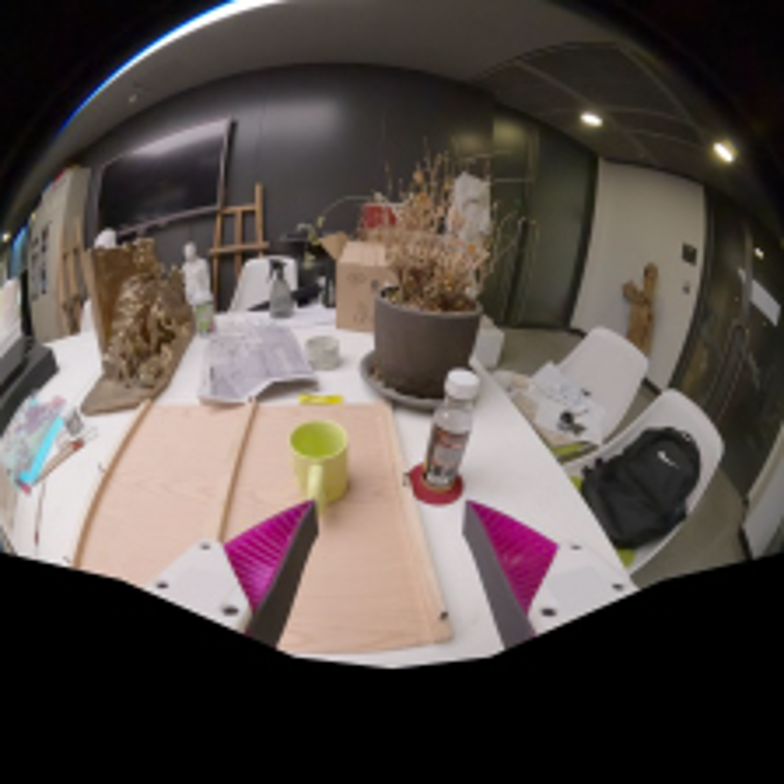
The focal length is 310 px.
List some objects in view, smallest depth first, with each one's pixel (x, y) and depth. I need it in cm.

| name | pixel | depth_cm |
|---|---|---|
| clear plastic bottle | [453, 425] | 38.8 |
| wooden board | [183, 477] | 39.8 |
| yellow-green mug | [320, 449] | 44.1 |
| red coaster | [421, 491] | 44.6 |
| potted dried plant | [428, 323] | 54.2 |
| newspaper | [243, 362] | 71.2 |
| cardboard box | [362, 271] | 84.8 |
| clear plastic bottle | [281, 302] | 96.8 |
| white chair | [607, 362] | 112.6 |
| white chair | [253, 288] | 168.0 |
| wooden easel | [218, 250] | 201.2 |
| brown sculpture | [642, 302] | 236.9 |

